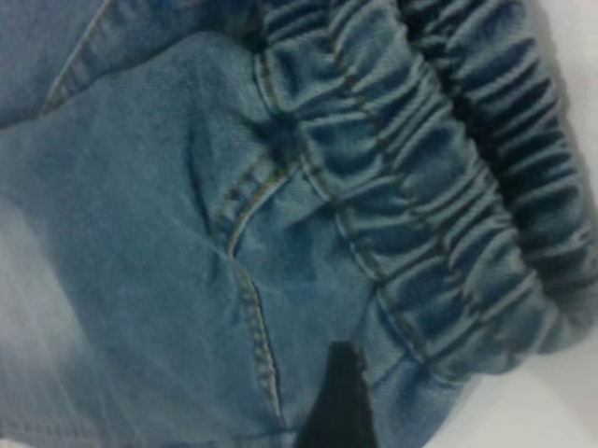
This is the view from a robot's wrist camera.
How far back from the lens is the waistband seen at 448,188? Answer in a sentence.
The depth at the waistband seen at 448,188 is 135 millimetres.
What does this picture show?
It shows a close-up of a blue denim garment with a gathered elastic band, lying on a pale surface.
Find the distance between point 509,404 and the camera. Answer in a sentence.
Measured from the camera, point 509,404 is 159 millimetres away.
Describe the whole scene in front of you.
A piece of blue denim clothing fills most of the view, with a gathered elastic band on the right and tan stitching along its seams. It lies on a whitish surface that shows at the right. A blurry dark shape, possibly part of my gripper, pokes in at the bottom.
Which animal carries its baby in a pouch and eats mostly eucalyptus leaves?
The koala carries its baby in a pouch and eats mostly eucalyptus leaves.
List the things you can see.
Denim garment, pale surface, blurry dark shape
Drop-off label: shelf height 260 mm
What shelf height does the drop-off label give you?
260 mm
